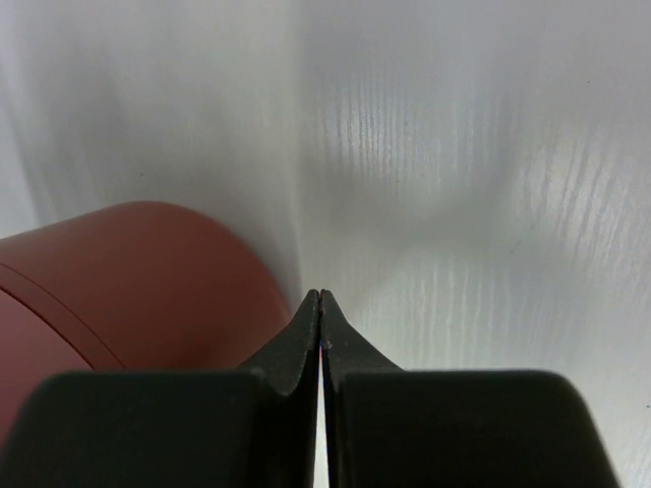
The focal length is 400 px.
The spot at <445, 203> sits 15.3 centimetres from the camera.
The spot at <459, 143> sits 14.3 centimetres from the camera.
The spot at <385, 303> sits 17.9 centimetres from the camera.
The spot at <364, 141> sits 15.7 centimetres from the camera.
